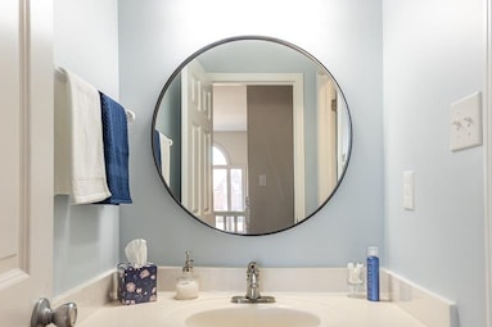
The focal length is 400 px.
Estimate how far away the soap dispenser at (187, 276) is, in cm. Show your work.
Edge pixels: (187, 250), (187, 299)
Real span ≈ 18.0 cm
Apparent span = 299 - 250 = 49 px
Depth = focal length * real span / apparent span = 400 * 18.0 / 49 = 146.9 cm
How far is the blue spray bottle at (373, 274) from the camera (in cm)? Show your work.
Edge pixels: (372, 246), (373, 301)
Real span ≈ 19.7 cm
Apparent span = sqrt((373 - 372)^2 + (301 - 246)^2) = 55 px
Depth = focal length * real span / apparent span = 400 * 19.7 / 55 = 143.3 cm
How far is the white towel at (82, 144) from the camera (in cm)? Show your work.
Edge pixels: (76, 75), (76, 204)
Real span ≈ 35.0 cm
Apparent span = 204 - 75 = 129 px
Depth = focal length * real span / apparent span = 400 * 35.0 / 129 = 108.5 cm
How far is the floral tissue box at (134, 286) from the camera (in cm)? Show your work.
Edge pixels: (128, 265), (128, 305)
Real span ≈ 14.0 cm
Apparent span = 305 - 265 = 40 px
Depth = focal length * real span / apparent span = 400 * 14.0 / 40 = 140.0 cm
